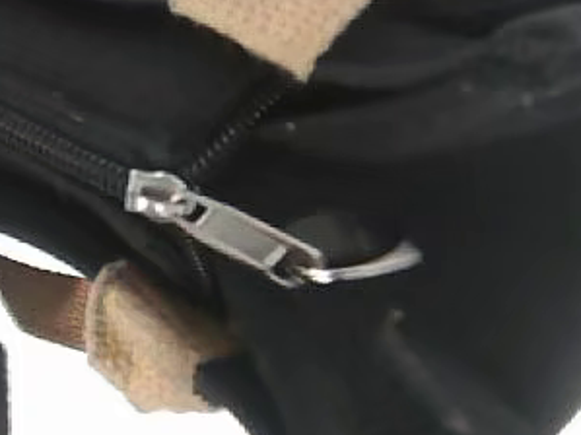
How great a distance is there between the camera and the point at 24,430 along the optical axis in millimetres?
417

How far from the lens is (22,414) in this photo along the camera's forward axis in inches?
16.41

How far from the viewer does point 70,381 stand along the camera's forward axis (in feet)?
1.321

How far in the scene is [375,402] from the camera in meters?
0.115
